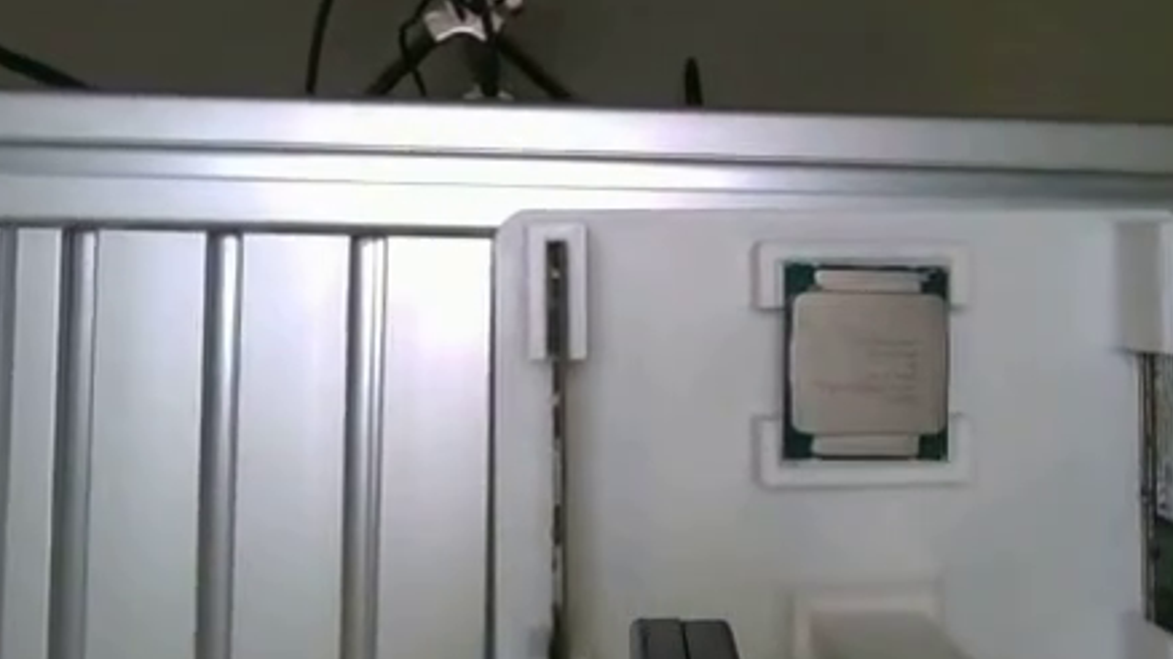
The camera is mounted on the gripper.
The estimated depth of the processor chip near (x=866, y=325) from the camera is 27.6 centimeters.
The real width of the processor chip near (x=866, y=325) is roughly 4.3 centimeters.
